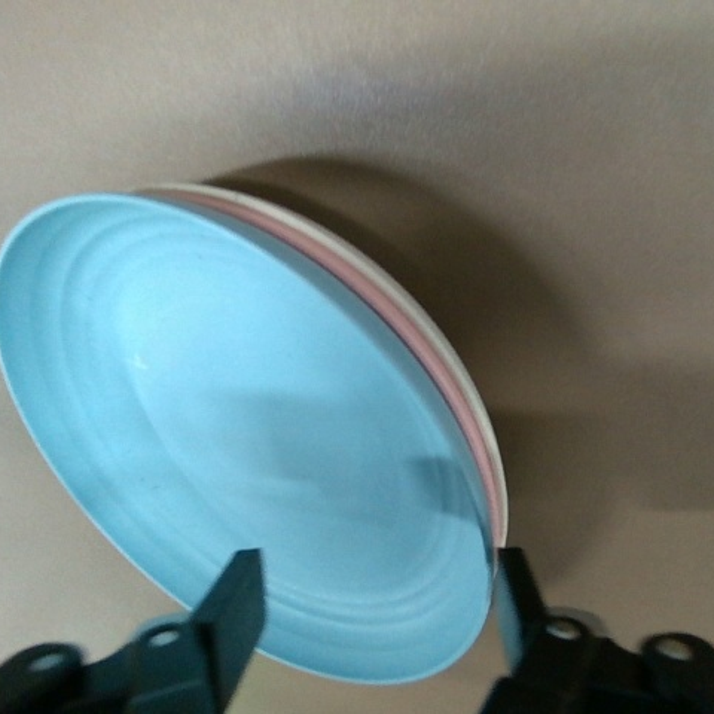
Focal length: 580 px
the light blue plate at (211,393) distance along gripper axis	6 cm
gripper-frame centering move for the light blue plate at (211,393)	Left: 7 cm; up: 4 cm
